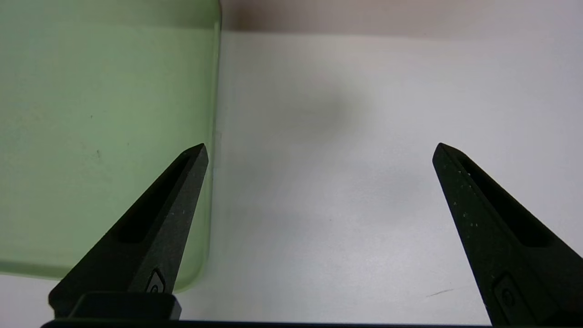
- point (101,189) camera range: 263mm
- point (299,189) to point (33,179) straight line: 241mm
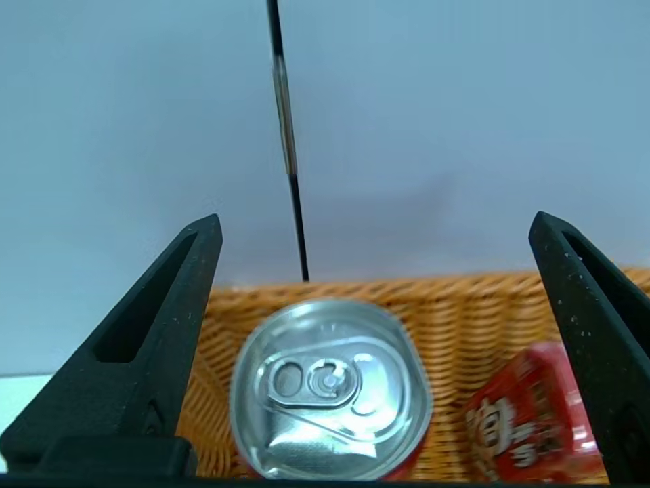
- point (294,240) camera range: 212mm
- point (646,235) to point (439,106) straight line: 146mm
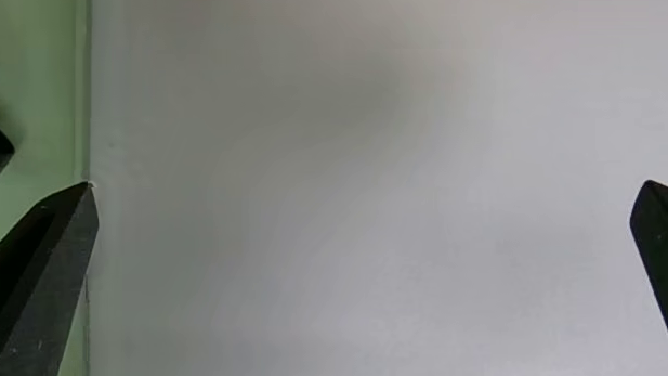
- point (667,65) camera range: 269mm
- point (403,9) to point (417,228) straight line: 83mm
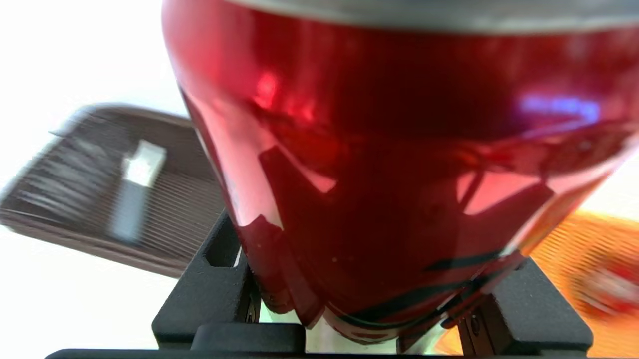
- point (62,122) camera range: 521mm
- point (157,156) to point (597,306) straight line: 611mm
